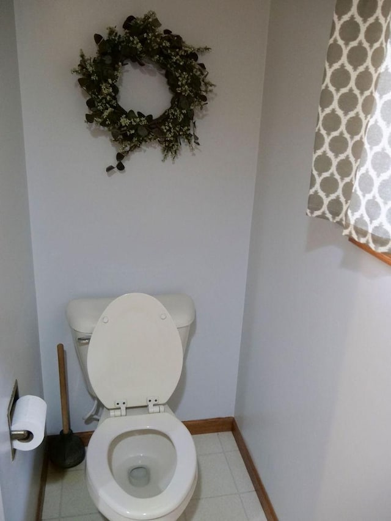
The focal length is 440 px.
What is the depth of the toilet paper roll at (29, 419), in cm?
109.6
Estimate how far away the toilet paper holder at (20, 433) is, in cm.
108.9
